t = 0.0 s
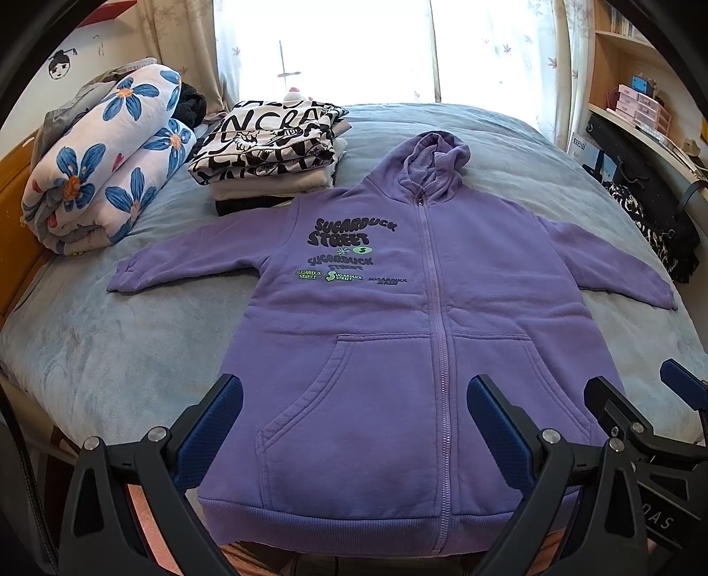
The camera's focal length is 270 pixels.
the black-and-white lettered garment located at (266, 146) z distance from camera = 445 mm
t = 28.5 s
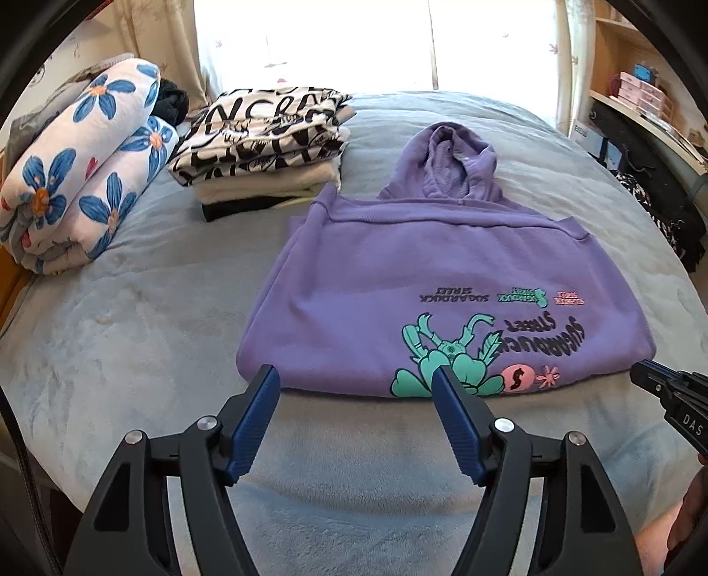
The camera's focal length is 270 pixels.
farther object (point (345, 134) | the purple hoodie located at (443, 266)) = point (345, 134)
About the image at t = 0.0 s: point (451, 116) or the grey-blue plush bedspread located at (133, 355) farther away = point (451, 116)
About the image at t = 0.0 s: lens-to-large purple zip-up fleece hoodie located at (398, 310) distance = 321 mm
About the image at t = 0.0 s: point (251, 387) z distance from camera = 255 mm
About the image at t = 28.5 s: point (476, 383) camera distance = 201 mm
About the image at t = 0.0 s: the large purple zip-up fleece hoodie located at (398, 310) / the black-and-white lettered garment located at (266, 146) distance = 398 mm
